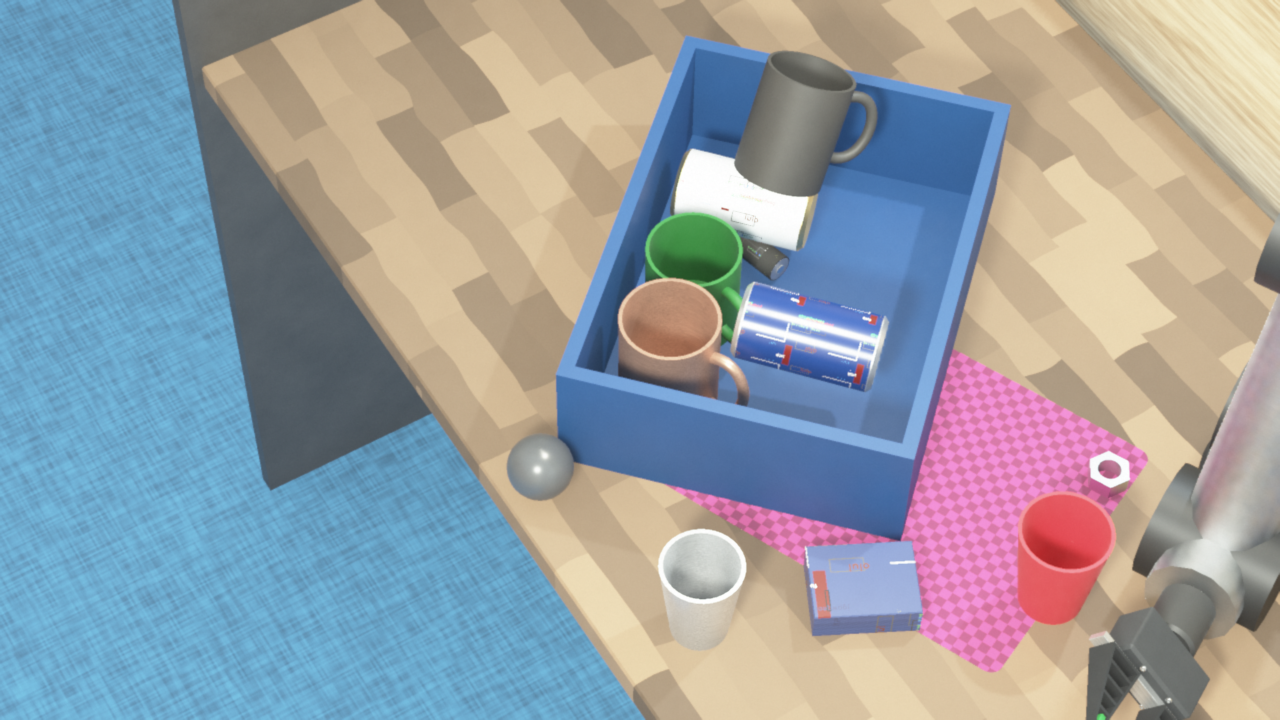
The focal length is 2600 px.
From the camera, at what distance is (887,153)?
2.387 meters

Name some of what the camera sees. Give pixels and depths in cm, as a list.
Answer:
- mug (675, 332): 224.7 cm

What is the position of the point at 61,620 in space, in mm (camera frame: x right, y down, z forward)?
(-657, 296, 2953)

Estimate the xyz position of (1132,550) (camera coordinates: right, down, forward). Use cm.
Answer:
(41.2, 15.9, 217.1)

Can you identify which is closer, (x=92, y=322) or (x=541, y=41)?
(x=541, y=41)

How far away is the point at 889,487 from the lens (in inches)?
83.39

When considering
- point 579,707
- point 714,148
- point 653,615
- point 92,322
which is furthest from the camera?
point 92,322

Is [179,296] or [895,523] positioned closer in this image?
[895,523]

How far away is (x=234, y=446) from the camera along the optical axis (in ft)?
10.171

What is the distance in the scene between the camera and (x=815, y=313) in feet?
7.074

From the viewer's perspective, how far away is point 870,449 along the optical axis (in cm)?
208.4

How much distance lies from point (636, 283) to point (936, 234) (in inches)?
11.05

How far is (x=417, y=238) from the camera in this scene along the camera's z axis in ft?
7.769

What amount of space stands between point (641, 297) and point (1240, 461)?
0.517 metres

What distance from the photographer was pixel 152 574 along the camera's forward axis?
117.76 inches

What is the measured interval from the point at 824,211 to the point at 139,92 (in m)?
1.362

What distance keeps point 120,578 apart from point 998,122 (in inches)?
48.61

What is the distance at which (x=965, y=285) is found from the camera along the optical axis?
7.385 ft
